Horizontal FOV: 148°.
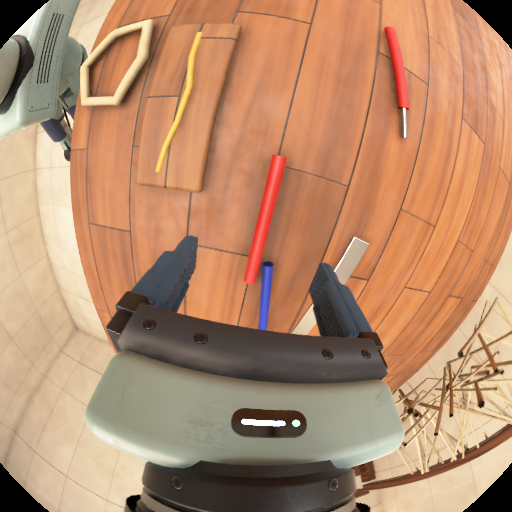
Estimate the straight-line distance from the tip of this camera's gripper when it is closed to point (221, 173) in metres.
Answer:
0.12

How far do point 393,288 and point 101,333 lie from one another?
244.4 centimetres

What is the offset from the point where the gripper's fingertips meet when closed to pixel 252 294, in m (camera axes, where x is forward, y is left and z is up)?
(0.131, 0.006, -0.049)

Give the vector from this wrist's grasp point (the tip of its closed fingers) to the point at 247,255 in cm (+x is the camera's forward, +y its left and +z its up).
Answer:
(10.2, 1.2, 0.8)

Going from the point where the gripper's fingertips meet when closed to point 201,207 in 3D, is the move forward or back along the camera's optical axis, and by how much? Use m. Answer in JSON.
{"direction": "forward", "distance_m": 0.073}

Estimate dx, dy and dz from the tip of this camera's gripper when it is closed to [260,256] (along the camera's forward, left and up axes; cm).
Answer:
(8.7, -0.5, 0.6)

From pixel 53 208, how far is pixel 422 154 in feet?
6.50

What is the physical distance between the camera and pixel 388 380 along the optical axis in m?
0.46

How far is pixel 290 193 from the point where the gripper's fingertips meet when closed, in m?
0.11

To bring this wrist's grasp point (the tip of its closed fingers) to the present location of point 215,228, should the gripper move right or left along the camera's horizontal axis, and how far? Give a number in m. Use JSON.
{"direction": "left", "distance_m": 0.051}

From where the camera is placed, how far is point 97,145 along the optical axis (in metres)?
0.18

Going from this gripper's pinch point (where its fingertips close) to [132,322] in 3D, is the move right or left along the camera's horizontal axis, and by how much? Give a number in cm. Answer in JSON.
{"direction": "left", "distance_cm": 4.1}

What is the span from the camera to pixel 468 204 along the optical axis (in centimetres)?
19.7

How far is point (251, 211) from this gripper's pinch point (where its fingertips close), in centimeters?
9.5

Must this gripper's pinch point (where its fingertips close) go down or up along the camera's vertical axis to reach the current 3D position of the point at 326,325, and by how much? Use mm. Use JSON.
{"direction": "down", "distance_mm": 37}

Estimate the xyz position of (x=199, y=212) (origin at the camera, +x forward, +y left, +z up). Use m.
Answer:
(0.229, 0.068, 0.053)

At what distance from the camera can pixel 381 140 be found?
17.8cm

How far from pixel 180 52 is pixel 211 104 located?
87 mm

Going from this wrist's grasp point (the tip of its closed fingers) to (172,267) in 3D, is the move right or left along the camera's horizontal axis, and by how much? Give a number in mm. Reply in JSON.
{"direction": "left", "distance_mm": 47}

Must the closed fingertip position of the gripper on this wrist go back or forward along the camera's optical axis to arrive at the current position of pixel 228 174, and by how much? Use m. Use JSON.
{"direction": "forward", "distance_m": 0.055}
